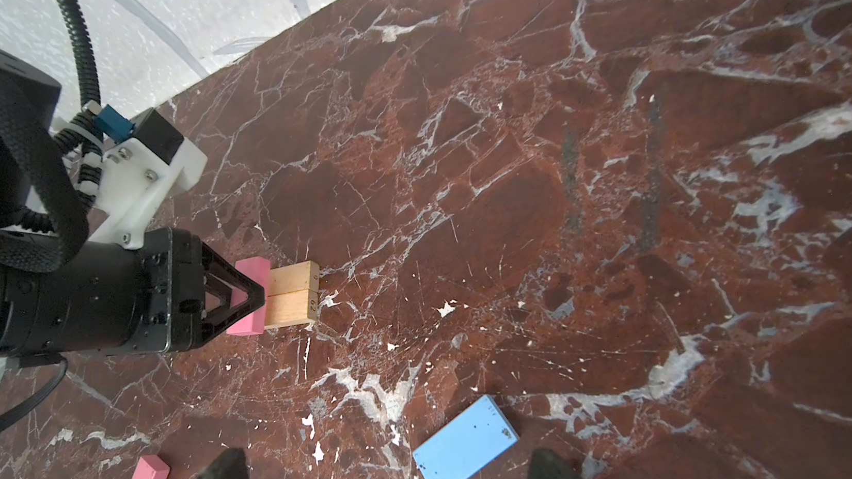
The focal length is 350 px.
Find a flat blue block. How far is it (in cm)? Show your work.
Pixel: (464, 447)
Edge pixels: (423, 477), (504, 415)
Apparent span = √((504 - 423)² + (477 - 415)²) = 102 px
Real span ≈ 6.2 cm
Depth = focal length × real span / apparent span = 350 × 6.2 / 102 = 21.3 cm
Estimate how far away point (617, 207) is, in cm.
22.9
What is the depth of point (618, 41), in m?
0.263
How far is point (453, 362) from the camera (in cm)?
24.5
